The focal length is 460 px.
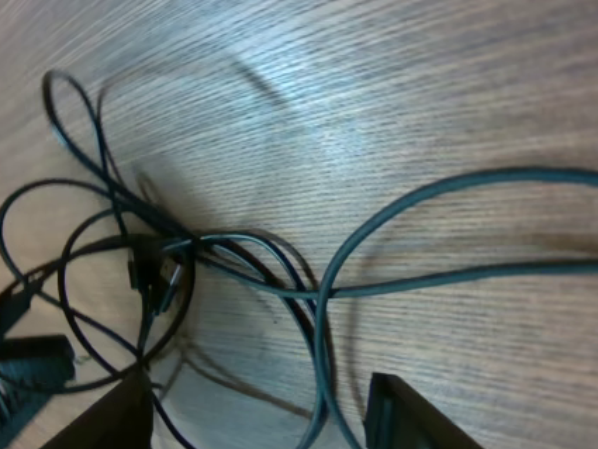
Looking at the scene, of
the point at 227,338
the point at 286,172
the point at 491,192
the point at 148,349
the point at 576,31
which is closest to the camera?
the point at 576,31

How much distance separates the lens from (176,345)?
10.33 inches

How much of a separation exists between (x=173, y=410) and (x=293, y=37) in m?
0.24

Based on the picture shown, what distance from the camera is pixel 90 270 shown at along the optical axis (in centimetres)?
29.4

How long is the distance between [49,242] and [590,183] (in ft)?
1.04

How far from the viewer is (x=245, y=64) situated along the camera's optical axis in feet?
0.58

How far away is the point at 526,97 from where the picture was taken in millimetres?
131

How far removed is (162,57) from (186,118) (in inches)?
1.16

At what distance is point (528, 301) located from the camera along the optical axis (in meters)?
0.15

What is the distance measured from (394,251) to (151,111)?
5.24 inches

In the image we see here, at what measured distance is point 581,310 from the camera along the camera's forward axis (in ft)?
0.46

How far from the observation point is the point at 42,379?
20.6 cm

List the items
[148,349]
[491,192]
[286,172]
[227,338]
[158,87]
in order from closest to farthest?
[491,192] < [286,172] < [158,87] < [227,338] < [148,349]

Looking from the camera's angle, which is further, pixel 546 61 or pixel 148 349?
pixel 148 349

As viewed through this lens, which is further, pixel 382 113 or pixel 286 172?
pixel 286 172

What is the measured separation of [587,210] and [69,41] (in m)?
0.25

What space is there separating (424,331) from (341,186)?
0.201ft

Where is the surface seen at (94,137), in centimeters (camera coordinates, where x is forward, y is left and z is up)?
(24.6, 11.4, 4.9)

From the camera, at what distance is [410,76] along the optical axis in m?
0.15

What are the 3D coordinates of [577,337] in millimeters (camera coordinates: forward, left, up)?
(142, -83, -34)

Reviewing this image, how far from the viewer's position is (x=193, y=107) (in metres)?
0.20

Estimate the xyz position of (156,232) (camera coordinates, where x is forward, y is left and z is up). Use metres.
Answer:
(0.236, 0.075, -0.004)

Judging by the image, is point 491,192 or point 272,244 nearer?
point 491,192
